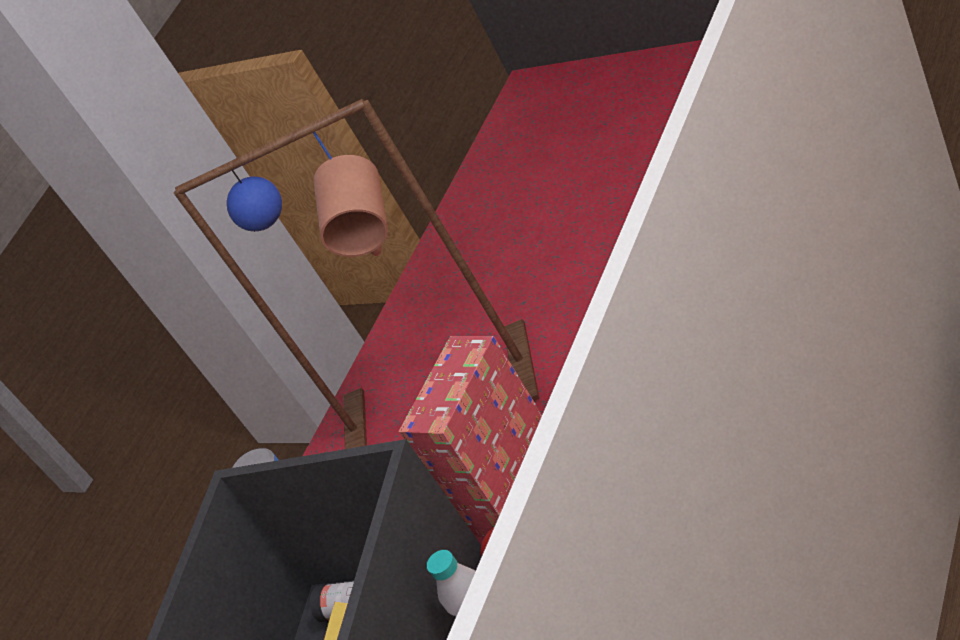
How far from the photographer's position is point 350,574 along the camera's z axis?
176.8cm

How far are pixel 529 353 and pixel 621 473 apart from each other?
1.966 feet

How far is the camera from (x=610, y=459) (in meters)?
1.32

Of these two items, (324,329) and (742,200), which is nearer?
(742,200)

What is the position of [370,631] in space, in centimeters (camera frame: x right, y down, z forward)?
(-11.0, 31.3, 144.1)

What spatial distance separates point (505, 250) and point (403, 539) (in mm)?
702

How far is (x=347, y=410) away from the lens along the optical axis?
2.01m

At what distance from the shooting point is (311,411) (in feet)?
10.09

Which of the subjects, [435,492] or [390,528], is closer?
[390,528]

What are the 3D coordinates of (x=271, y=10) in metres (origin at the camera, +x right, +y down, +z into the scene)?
(-0.724, -1.074, 4.974)

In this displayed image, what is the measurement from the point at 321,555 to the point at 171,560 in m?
1.43

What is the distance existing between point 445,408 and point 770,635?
450mm

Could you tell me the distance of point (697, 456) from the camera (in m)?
1.48

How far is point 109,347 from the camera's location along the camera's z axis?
3832 mm

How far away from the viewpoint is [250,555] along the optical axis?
5.574ft

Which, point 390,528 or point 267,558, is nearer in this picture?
point 390,528

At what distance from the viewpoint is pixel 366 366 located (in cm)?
208.3
